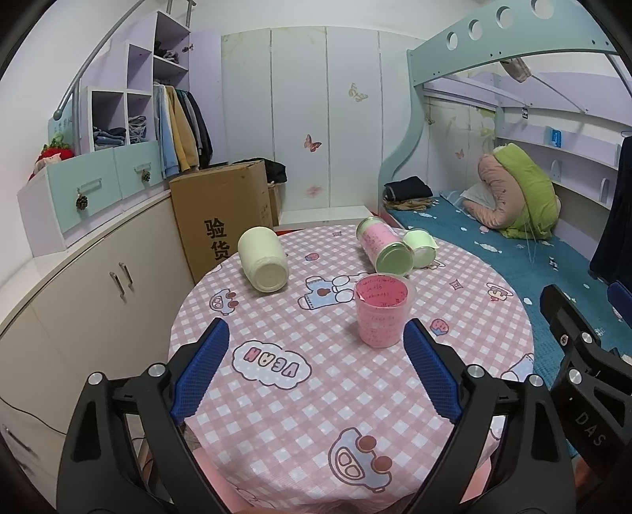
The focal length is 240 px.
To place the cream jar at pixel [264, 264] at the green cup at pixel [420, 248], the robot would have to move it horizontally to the right in the image.
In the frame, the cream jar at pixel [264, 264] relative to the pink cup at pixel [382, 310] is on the left.
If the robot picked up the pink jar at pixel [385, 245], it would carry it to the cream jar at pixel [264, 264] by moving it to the left in the frame.
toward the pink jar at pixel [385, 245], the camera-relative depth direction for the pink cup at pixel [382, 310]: farther
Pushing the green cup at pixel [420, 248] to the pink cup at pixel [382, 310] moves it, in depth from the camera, closer
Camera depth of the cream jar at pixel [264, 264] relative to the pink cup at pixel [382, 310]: farther.
